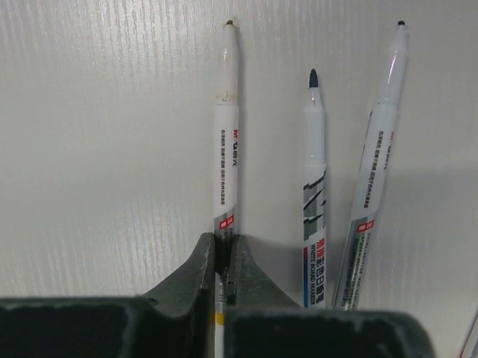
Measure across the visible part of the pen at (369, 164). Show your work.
Physical span: about 1.1 cm
Edge pixels: (360, 162), (387, 168)
Span in pixels = sqrt((387 - 360)^2 + (168 - 162)^2) = 28 px
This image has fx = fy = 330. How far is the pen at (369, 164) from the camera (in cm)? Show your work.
Distance from the camera = focal length * physical span / span in pixels = 330 * 1.1 / 28 = 13.0 cm
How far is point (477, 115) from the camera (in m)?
0.126
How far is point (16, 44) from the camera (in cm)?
13.5
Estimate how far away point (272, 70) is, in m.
0.129
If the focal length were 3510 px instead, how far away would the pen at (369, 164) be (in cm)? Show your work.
Distance from the camera = focal length * physical span / span in pixels = 3510 * 1.1 / 28 = 137.9 cm
